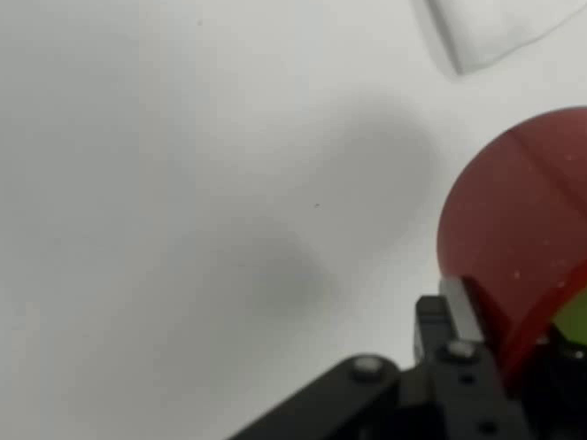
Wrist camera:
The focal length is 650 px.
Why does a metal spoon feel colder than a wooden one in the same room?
Metal conducts heat away from your hand faster than wood does.
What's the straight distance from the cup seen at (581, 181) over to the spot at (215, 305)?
approximately 18.5 centimeters
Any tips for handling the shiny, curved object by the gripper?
Hold it gently but firmly, since its smooth surface could slip and squeezing too hard might bend it.
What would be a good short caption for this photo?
Red cup-like object beside a black gripper
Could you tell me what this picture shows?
A black gripper is next to a shiny red, cup-like object above a plain white surface, with part of a pale object near the top corner.
